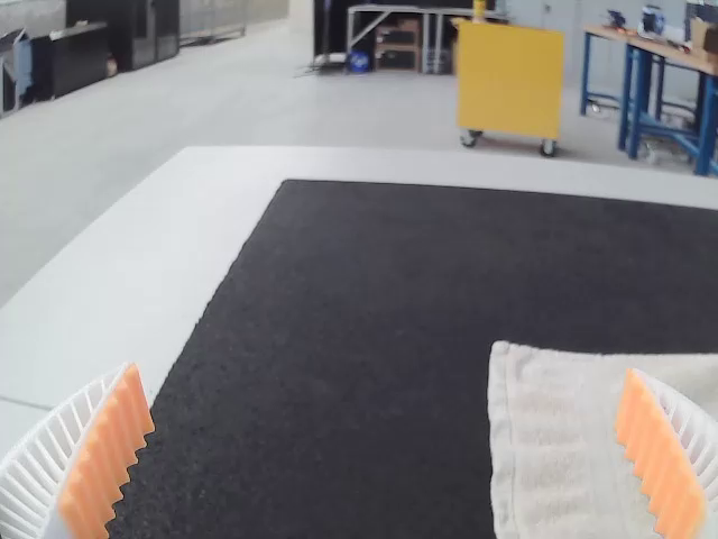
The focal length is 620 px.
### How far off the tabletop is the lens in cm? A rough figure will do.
about 30 centimeters

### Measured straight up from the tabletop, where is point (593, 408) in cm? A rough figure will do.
about 2 centimeters

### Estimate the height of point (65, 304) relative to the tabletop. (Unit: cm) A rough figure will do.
about 0 centimeters

